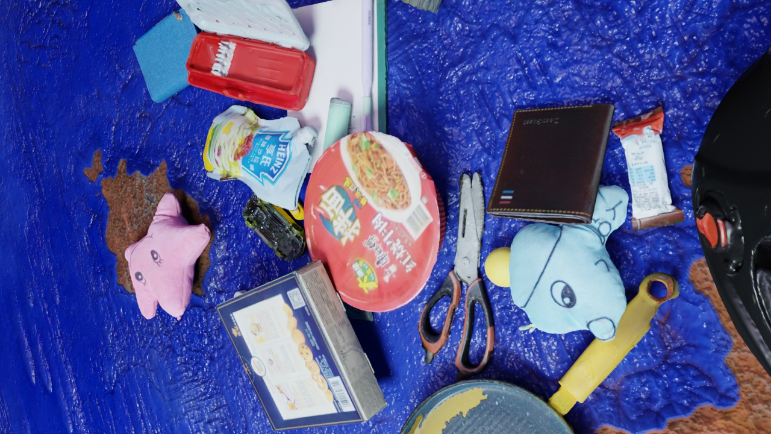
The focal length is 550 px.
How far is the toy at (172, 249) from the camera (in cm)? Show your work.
Edges: (179, 204), (143, 315)
Real size parallel to the image plane ~ 17.1 cm
Apparent size = sqrt((179 - 143)**2 + (315 - 204)**2) = 117 px
Distance = focal length * real size / apparent size = 550 * 17.1 / 117 = 80.4 cm
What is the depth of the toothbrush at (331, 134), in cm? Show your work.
Edges: (343, 100), (310, 252)
Real size parallel to the image plane ~ 18.9 cm
Apparent size = sqrt((343 - 310)**2 + (252 - 100)**2) = 156 px
Distance = focal length * real size / apparent size = 550 * 18.9 / 156 = 66.6 cm
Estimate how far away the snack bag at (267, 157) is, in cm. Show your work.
Edges: (207, 136), (309, 167)
Real size parallel to the image plane ~ 13.8 cm
Apparent size = sqrt((309 - 207)**2 + (167 - 136)**2) = 107 px
Distance = focal length * real size / apparent size = 550 * 13.8 / 107 = 70.9 cm
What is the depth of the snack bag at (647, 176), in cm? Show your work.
Edges: (636, 116), (660, 226)
Real size parallel to the image plane ~ 10.0 cm
Apparent size = sqrt((660 - 636)**2 + (226 - 116)**2) = 113 px
Distance = focal length * real size / apparent size = 550 * 10.0 / 113 = 48.7 cm
